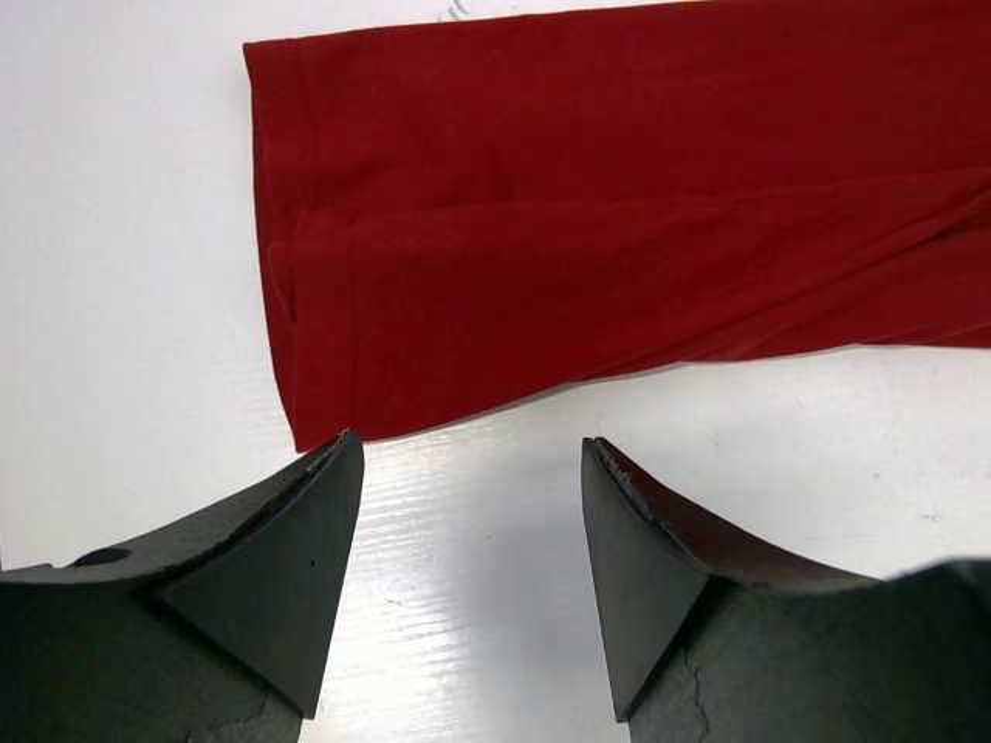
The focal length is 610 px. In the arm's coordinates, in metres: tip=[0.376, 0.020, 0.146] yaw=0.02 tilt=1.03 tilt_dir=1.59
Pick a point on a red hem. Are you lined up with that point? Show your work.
Red hem: at (620, 202)
Going straight down, the gripper lands at: (480, 455)
Offset right in the image ≈ 0.064 m
Offset up in the image ≈ 0.120 m
Image right, in the arm's axes = (cos(yaw), sin(yaw)) = (cos(0.02), sin(0.02)) = (1.000, 0.020)
Image up, in the arm's axes = (-sin(yaw), cos(yaw)) = (-0.020, 1.000)
Move = offset right * image right + offset up * image up = 0.064 * (1.000, 0.020) + 0.120 * (-0.020, 1.000) = (0.062, 0.121) m
New position = tip + move = (0.376, 0.020) + (0.062, 0.121) = (0.438, 0.141) m
Length of the move = sqrt(0.062^2 + 0.121^2) = 0.136 m
Lined up (within 0.02 m)? 0.136 >= 0.02, so no
